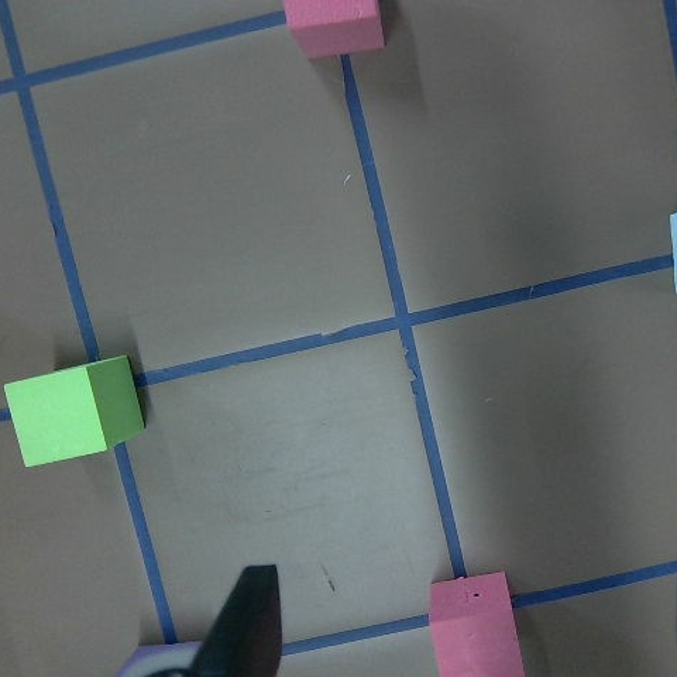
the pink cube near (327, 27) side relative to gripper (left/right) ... left
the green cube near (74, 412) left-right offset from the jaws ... 10.2 inches to the left
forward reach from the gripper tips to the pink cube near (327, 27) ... 12.0 inches
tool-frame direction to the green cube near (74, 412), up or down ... down
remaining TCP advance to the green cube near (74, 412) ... 11.5 inches
